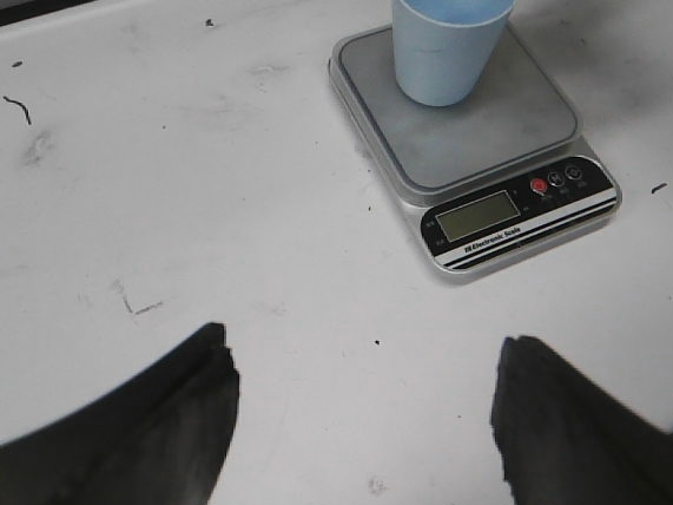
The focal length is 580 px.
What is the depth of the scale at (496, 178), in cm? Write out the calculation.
Physical span ~ 14.3 cm
Opposite edges: (385, 179), (556, 87)
Span in the image = sqrt((556 - 385)**2 + (179 - 87)**2) = 194 px
Depth = focal length * physical span / span in the image = 580 * 14.3 / 194 = 42.8 cm
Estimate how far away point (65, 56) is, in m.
0.451
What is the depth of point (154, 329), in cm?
35.4
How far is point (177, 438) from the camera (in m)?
0.087
